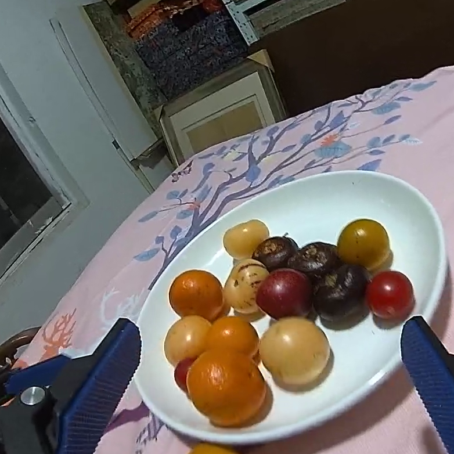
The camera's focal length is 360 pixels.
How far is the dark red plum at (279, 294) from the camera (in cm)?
24.2
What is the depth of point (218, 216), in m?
0.466
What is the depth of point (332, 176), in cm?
33.5
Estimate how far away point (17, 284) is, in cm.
110.1
